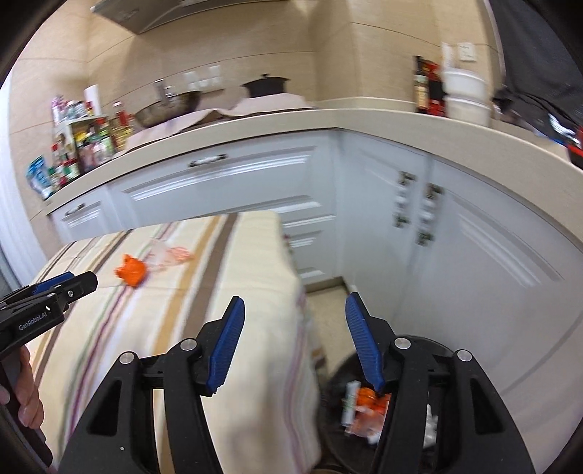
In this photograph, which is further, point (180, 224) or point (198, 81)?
point (198, 81)

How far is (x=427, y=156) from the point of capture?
309 mm

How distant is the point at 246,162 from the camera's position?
2.089 feet

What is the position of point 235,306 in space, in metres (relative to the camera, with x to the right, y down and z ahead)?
(-0.030, 0.030, 0.107)

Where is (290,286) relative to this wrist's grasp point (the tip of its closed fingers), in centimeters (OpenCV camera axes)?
(-0.5, 1.2, 13.3)

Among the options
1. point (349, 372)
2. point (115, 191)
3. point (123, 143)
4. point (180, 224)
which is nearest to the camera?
point (349, 372)

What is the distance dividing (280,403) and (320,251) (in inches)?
29.38

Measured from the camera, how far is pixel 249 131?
570mm

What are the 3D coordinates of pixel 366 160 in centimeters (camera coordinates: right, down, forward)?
(18.8, -22.0, 53.2)

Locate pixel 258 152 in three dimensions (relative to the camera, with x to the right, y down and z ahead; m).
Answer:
(-0.109, -0.279, 0.623)

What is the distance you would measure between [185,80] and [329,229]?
99.4 cm

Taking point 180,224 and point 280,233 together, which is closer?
point 280,233

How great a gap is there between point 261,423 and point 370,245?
0.57 meters

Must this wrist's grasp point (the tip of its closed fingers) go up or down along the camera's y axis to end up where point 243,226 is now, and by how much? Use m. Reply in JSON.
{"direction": "up", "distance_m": 0.070}

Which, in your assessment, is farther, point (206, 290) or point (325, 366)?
point (325, 366)

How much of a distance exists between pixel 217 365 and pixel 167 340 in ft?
0.56

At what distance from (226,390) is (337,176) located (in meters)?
0.70

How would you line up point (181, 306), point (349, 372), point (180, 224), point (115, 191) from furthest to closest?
point (115, 191)
point (180, 224)
point (349, 372)
point (181, 306)

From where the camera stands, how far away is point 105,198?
556mm

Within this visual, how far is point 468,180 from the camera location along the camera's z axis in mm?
237

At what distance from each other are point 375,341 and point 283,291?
0.18 m

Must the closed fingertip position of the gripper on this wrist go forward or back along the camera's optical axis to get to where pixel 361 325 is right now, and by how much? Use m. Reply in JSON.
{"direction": "back", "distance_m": 0.038}

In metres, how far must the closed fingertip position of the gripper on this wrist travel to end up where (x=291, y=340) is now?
0.11

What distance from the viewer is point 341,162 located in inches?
27.07

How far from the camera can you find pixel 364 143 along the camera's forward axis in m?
0.52

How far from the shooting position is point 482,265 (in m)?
0.24

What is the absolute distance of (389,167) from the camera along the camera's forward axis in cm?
43.7
